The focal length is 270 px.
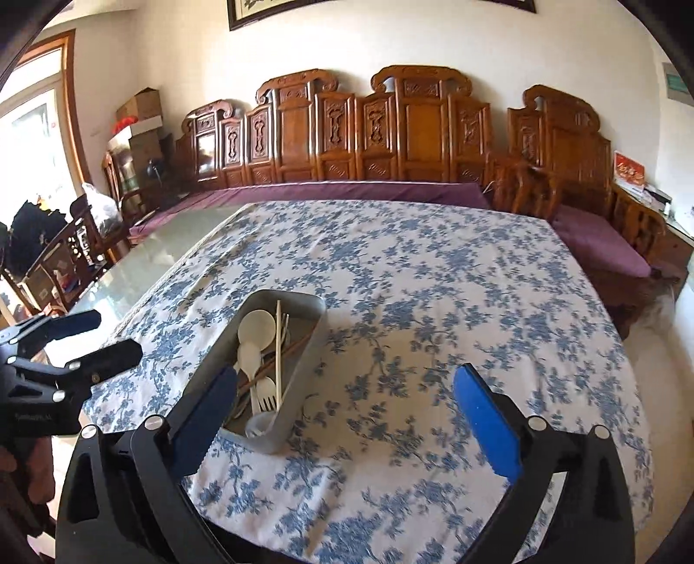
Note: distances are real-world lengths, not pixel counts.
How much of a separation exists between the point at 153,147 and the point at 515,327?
2.356m

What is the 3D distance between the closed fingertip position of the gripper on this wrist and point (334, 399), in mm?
191

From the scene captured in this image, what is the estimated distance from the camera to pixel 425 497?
0.195 m

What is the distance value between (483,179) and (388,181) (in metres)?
0.499

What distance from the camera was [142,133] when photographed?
1279 millimetres

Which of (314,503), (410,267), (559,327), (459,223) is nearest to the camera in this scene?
(314,503)

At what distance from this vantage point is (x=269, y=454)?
0.246m

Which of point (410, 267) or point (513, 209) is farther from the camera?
point (513, 209)

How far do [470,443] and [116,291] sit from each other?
33.33 inches

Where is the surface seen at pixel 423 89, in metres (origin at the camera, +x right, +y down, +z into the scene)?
(0.398, -1.032, 1.021)

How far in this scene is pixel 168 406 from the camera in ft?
0.952

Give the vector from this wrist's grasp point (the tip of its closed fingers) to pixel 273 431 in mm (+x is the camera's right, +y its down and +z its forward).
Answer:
(-70, 96, 97)

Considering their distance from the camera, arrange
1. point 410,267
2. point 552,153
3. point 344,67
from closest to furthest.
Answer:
point 410,267 → point 552,153 → point 344,67

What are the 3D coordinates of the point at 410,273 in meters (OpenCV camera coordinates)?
(0.116, -0.035, 0.469)

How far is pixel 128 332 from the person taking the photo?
41.0 cm

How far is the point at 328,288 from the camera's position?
0.459m

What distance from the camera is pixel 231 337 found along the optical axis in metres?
0.338

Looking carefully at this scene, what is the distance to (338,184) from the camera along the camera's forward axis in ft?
4.206

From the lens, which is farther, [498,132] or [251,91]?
[251,91]

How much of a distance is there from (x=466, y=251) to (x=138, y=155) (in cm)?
215.3

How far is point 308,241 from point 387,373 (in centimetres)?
37.7

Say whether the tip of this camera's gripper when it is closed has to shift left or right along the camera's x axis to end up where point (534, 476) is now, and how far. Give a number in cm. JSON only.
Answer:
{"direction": "right", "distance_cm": 4.9}

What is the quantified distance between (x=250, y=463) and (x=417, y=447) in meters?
0.182

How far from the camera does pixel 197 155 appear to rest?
154.2cm

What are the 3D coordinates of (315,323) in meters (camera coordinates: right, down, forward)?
(-0.043, 0.045, 0.387)

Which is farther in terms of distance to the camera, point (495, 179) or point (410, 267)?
point (495, 179)

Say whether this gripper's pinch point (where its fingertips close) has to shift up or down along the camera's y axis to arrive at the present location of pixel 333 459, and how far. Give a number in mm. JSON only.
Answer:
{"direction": "down", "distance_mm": 137}
